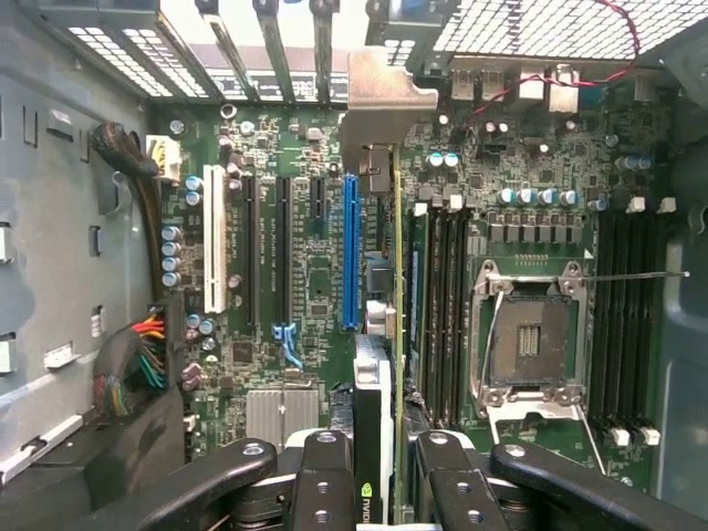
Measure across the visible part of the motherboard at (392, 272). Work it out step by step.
Physical span ≈ 31.4 cm
Opposite edges: (164, 256), (656, 291)
Span in the image = √((656 − 164)² + (291 − 256)²) = 493 px
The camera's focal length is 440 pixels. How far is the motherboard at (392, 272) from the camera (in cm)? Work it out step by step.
Distance = focal length × physical span ÷ span in the image = 440 × 31.4 ÷ 493 = 28.0 cm
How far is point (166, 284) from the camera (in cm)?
25.8
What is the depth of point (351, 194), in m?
0.261
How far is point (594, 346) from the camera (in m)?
0.282
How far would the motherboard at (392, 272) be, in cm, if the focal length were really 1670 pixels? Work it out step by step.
Distance = focal length × physical span ÷ span in the image = 1670 × 31.4 ÷ 493 = 106.4 cm
